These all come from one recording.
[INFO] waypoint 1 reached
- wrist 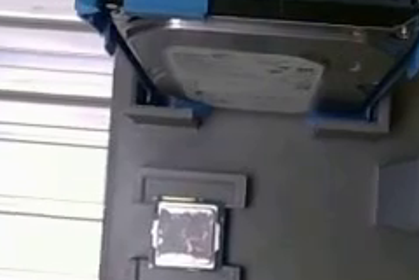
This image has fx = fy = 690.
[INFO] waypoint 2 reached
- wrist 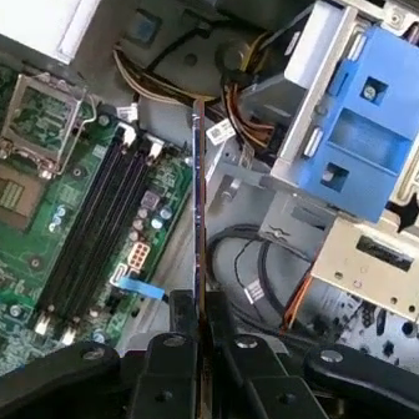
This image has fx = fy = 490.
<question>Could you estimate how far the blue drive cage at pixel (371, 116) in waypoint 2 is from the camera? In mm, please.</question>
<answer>222</answer>
